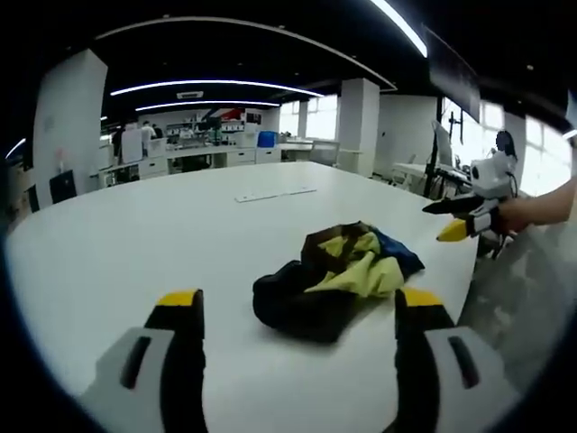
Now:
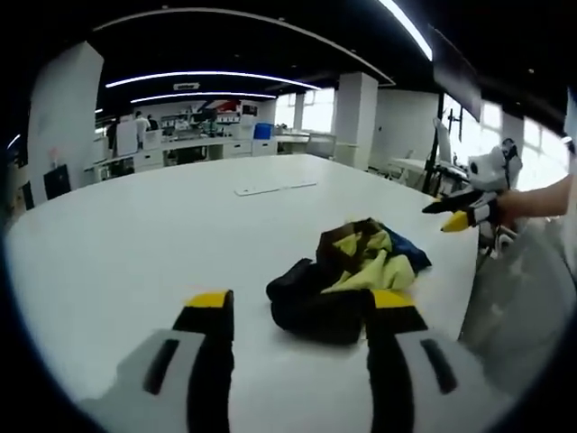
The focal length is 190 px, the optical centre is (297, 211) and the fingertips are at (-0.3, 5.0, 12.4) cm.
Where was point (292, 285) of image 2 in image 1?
[275, 283]
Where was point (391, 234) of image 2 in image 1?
[380, 236]
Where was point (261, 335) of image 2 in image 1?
[246, 331]
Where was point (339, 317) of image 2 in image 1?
[321, 316]
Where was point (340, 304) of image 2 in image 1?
[323, 303]
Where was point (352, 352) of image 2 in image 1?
[334, 350]
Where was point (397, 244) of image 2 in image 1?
[385, 245]
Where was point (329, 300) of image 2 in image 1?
[311, 299]
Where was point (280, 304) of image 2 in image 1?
[264, 300]
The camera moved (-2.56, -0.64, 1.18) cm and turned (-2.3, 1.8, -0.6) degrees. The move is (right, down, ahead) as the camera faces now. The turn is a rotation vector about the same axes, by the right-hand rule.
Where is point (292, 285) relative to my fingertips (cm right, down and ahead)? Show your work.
Match in image 1: (275, 283)
Lens distortion: small
Corrected for the turn = (275, 283) rotated by (2.3, -1.8, 0.6) degrees = (269, 274)
Disparity in x = 269 - 292 = -23 px
Pixels from centre = 269 - 297 = -28 px
Depth = (focal length * move right - pixels from centre * move ahead) / disparity = (190 * (-2.56) - (-28) * 1.18) / (-23) = (-486.4 - (-33.04)) / (-23) = -453.36 / (-23) = 19.7 cm
Right of the camera ≈ -0.5 cm
Down from the camera ≈ 8.1 cm
Offset = (right, down, depth) - fingertips = (-0.5, 8.1, 19.7) - (-0.3, 5.0, 12.4) = (-0.2, 3.1, 7.3) cm
Would the fingertips close on that exact spot? no
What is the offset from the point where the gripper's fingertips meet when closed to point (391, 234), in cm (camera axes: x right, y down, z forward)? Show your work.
Match in image 1: (380, 236)
Lens distortion: too large to triangulate
Estimated depth ≈ 28.8 cm
Right of the camera ≈ 15.7 cm
Down from the camera ≈ 3.8 cm
Offset = (right, down, depth) - fingertips = (15.7, 3.8, 28.8) - (-0.3, 5.0, 12.4) = (16.0, -1.2, 16.4) cm
Would the fingertips close on that exact spot? no
